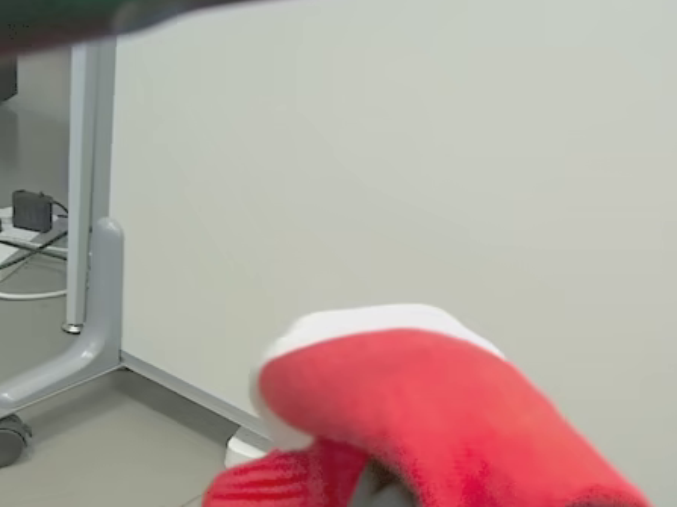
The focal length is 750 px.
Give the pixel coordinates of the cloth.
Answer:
(468, 441)

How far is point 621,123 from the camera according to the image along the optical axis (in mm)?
571

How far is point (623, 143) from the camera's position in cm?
57.4

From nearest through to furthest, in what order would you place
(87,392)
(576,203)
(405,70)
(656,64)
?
(656,64) → (576,203) → (405,70) → (87,392)

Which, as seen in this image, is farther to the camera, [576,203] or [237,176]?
[237,176]

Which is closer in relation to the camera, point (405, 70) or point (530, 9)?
point (530, 9)

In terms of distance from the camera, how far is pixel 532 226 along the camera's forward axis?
63.1 cm

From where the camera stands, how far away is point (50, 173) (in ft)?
5.941

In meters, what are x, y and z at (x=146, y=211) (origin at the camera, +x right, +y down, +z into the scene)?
(-0.210, -0.044, 0.879)

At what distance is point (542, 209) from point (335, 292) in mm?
238

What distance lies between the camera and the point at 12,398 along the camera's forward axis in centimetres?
85.4

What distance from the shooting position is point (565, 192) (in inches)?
23.95

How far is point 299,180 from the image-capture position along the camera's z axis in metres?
0.756

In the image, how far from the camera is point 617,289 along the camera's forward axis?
1.969 ft

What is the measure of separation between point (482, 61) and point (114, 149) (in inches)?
17.57

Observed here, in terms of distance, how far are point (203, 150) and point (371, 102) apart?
0.683 feet

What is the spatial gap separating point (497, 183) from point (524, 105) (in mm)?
70

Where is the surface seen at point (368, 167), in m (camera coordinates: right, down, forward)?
(0.029, -0.079, 0.708)
